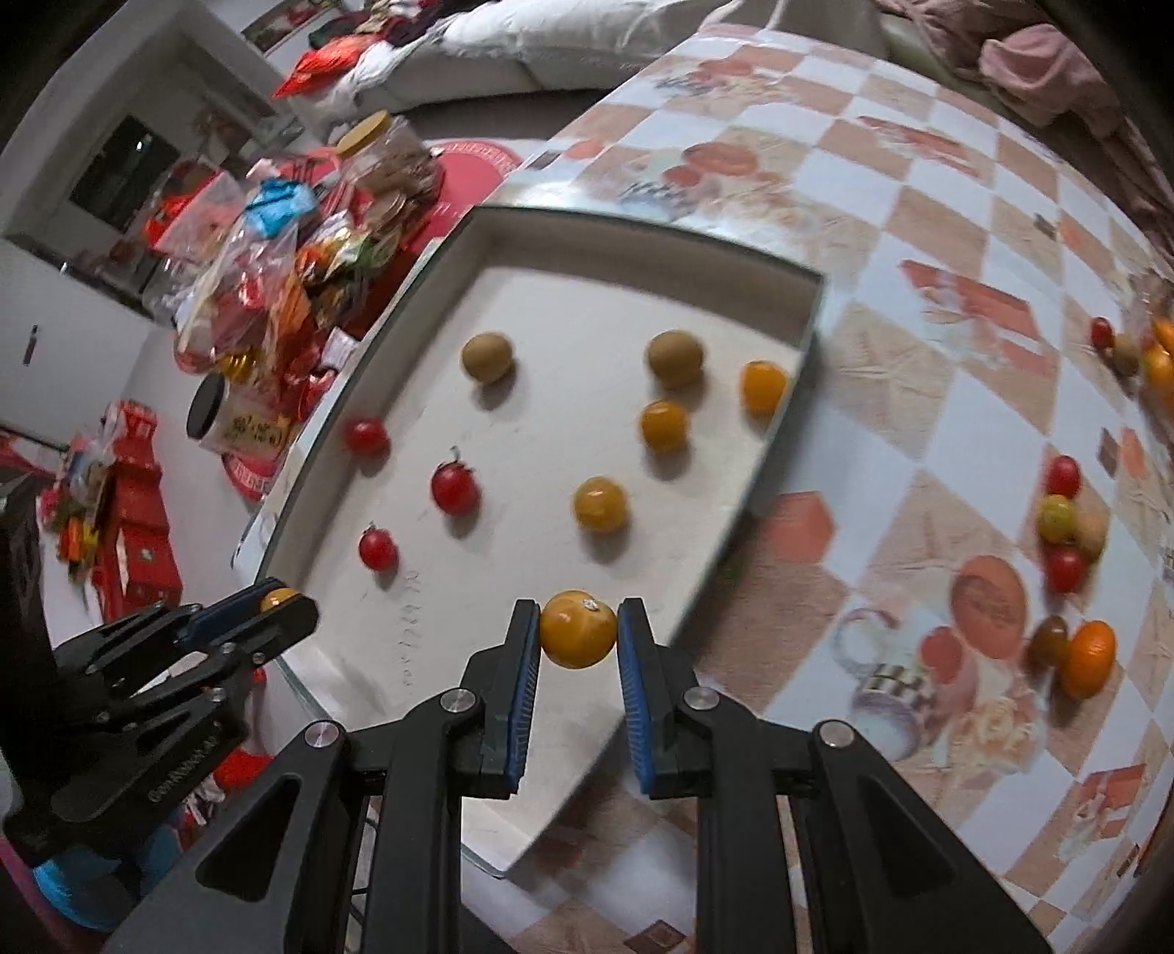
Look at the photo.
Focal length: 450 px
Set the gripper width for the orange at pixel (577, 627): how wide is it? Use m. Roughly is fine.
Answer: 0.02
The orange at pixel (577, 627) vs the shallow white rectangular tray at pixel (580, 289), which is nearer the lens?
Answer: orange
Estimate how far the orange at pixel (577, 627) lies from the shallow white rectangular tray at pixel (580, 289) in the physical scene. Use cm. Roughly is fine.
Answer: 19
